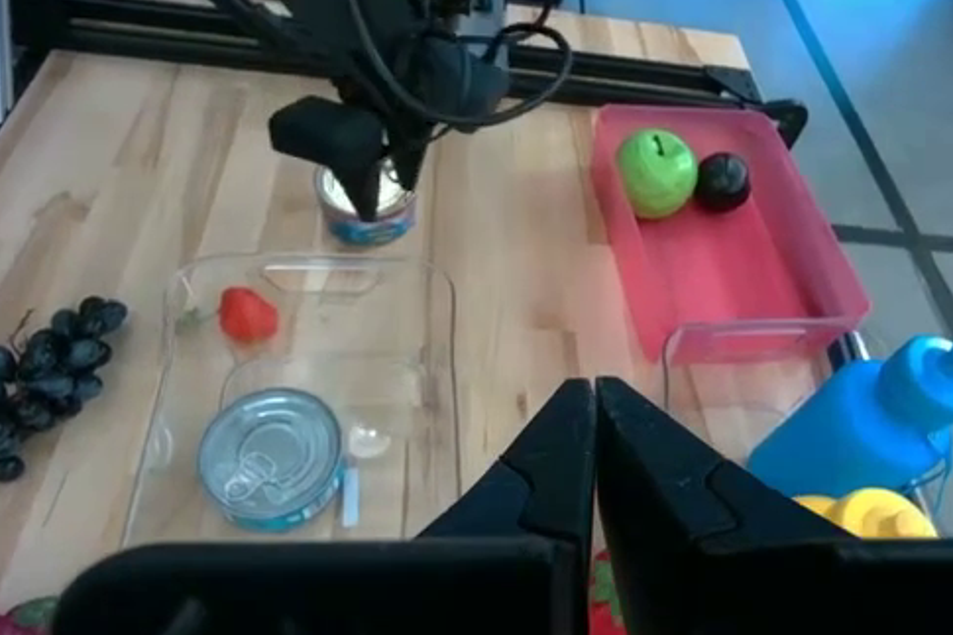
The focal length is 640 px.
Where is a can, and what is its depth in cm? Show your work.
Position in the image: (270, 447)
Edge pixels: (199, 460), (340, 460)
Size in pixels = 340 − 199 = 141 px
Real size ≈ 8.3 cm
Depth = focal length × real size ÷ size in pixels = 640 × 8.3 ÷ 141 = 37.7 cm
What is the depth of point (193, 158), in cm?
56.8
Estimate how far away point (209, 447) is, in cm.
39.0
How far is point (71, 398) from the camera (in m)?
0.404
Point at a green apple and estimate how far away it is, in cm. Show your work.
Position in the image: (655, 154)
Edge pixels: (647, 128), (670, 213)
Size in pixels = √((670 − 647)² + (213 − 128)²) = 88 px
Real size ≈ 8.0 cm
Depth = focal length × real size ÷ size in pixels = 640 × 8.0 ÷ 88 = 58.2 cm
